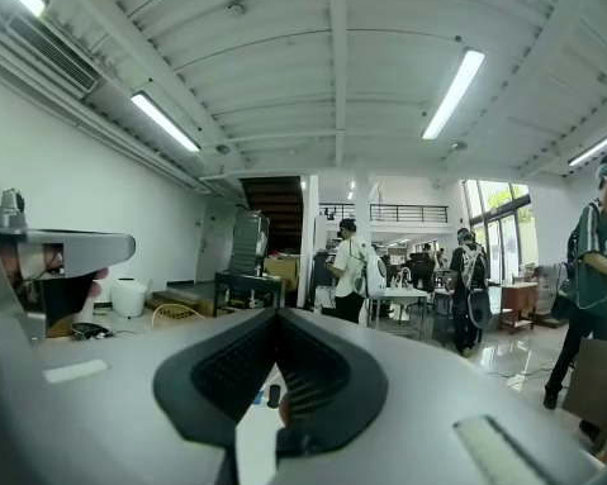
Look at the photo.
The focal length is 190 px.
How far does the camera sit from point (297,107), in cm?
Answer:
183.5 centimeters
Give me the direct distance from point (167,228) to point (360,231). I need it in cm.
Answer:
345.1 centimeters
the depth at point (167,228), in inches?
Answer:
123.8 inches
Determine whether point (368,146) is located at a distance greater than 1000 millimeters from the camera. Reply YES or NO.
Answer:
YES
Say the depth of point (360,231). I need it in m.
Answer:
2.780 meters
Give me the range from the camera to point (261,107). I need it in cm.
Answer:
182.1 centimeters
